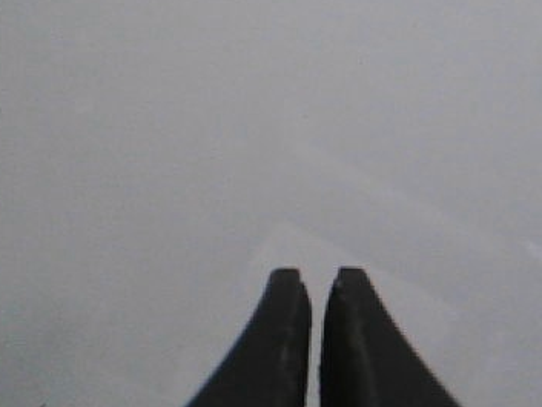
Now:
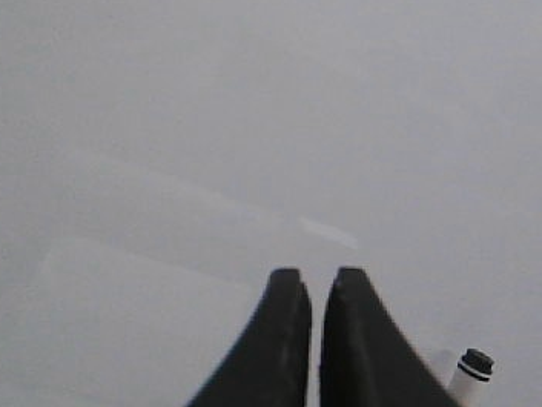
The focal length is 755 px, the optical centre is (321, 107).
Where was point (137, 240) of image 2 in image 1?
[398, 240]
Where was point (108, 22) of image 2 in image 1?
[396, 18]
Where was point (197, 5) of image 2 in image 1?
[486, 6]
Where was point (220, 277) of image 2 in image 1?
[476, 291]
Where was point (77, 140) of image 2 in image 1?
[353, 133]
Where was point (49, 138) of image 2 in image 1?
[328, 129]
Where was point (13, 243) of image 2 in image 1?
[284, 226]
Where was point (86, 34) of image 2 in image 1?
[374, 29]
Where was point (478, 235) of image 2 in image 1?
out of view
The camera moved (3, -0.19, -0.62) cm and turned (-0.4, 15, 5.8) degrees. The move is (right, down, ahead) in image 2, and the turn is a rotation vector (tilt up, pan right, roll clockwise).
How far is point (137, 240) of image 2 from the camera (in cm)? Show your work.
Same point in image 1: (398, 240)
Lens distortion: small
Without the rotation = (398, 240) rotated by (0.4, -15, -5.8) degrees = (212, 237)
Disparity in x = 212 - 137 = 75 px
Pixels from centre = 212 - 321 = -109 px
Depth = (focal length * move right - pixels from centre * move ahead) / disparity = (755 * 3 - (-109) * (-0.62)) / 75 = (2265 - 67.58) / 75 = 2197.42 / 75 = 29.3 cm
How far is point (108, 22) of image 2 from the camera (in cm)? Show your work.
Same point in image 1: (396, 18)
Lens distortion: small
Without the rotation = (396, 18) rotated by (0.4, -15, -5.8) degrees = (187, 15)
Disparity in x = 187 - 108 = 79 px
Pixels from centre = 187 - 321 = -134 px
Depth = (focal length * move right - pixels from centre * move ahead) / disparity = (755 * 3 - (-134) * (-0.62)) / 79 = (2265 - 83.08) / 79 = 2181.92 / 79 = 27.6 cm
